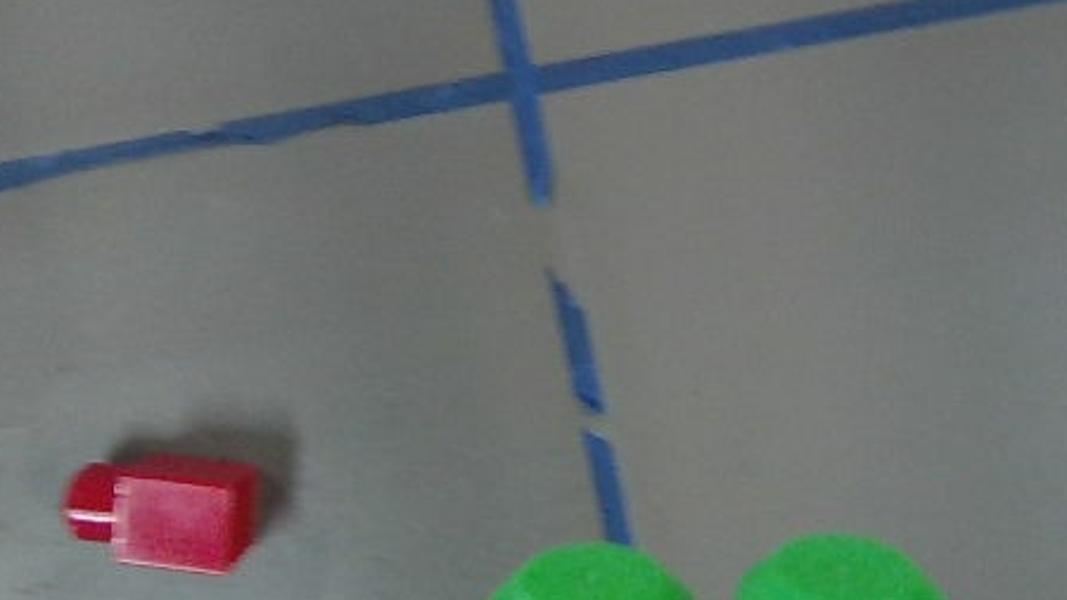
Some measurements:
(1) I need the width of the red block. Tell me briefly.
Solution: Roughly 3.7 cm.
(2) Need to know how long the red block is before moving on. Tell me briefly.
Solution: Around 6.0 cm, longest side.
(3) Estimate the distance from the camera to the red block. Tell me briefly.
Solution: Maybe 36.1 cm.
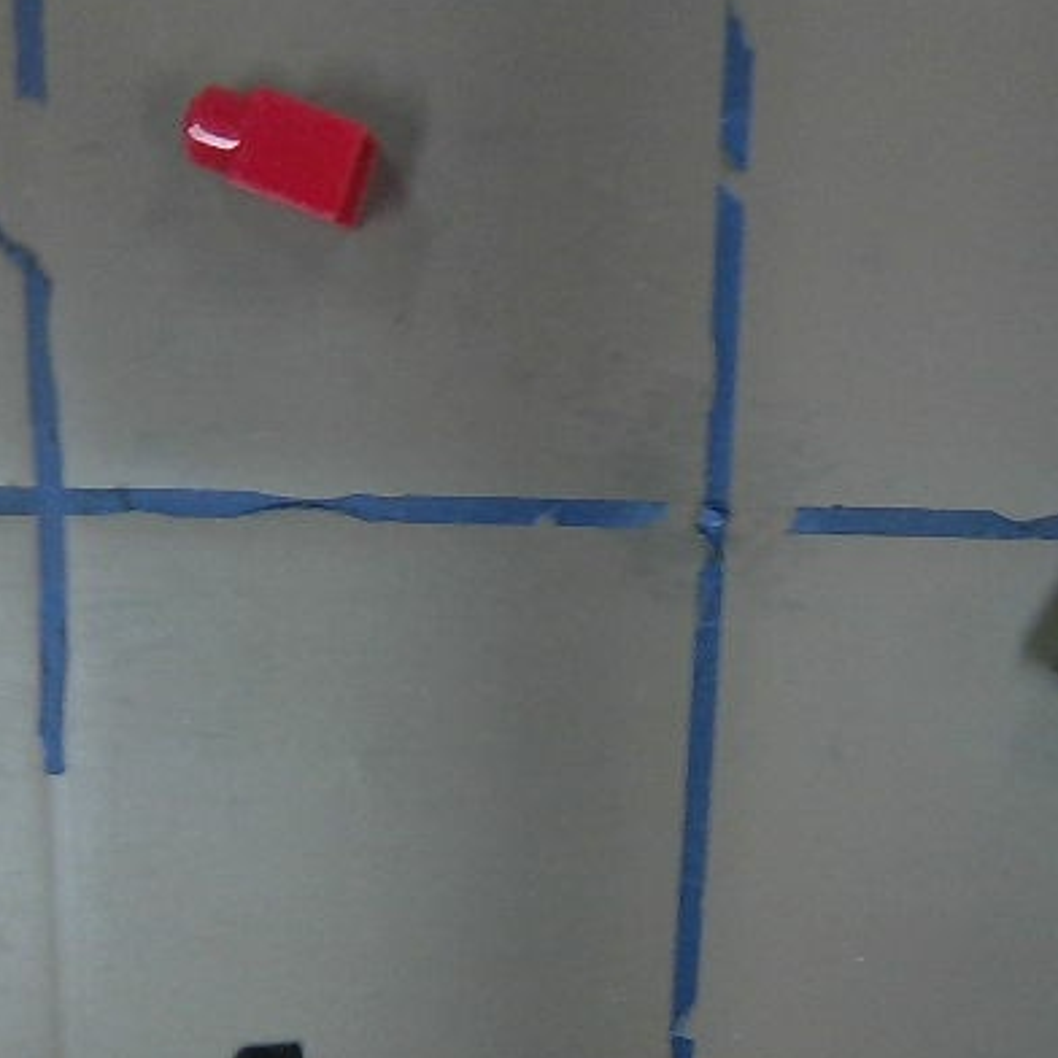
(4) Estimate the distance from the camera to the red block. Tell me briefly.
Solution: Maybe 39.5 cm.
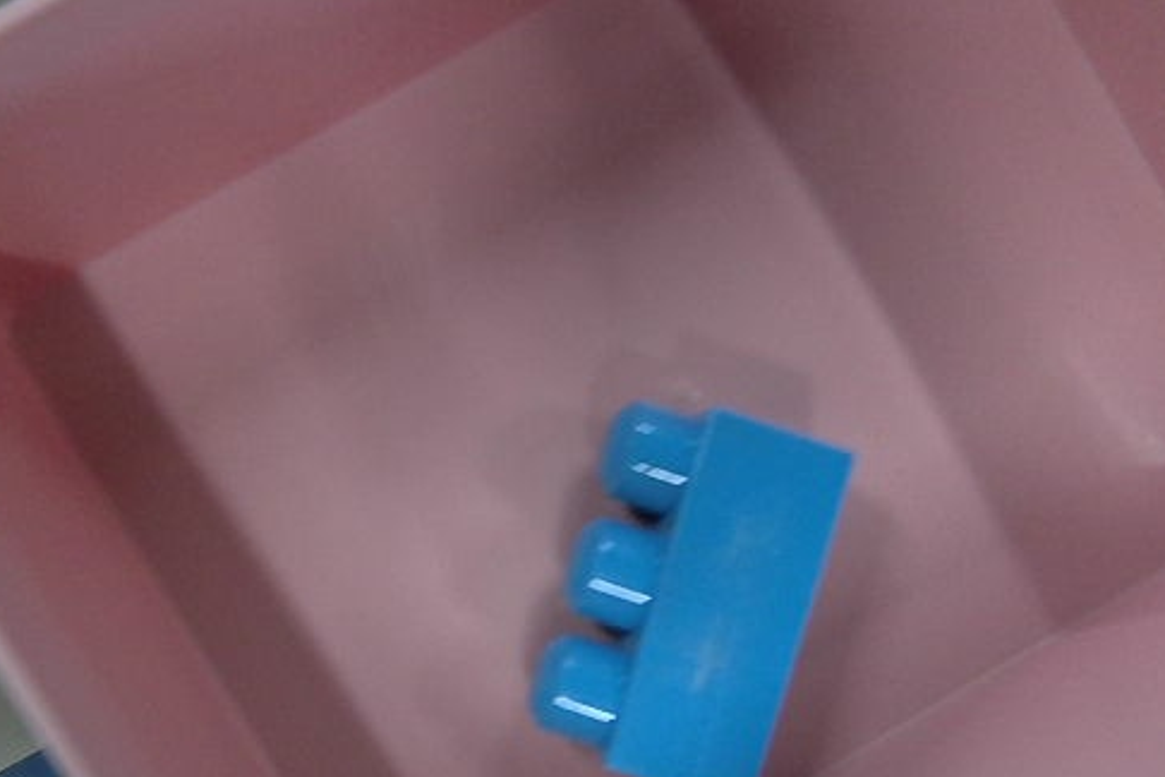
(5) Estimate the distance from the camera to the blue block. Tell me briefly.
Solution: Maybe 27.4 cm.
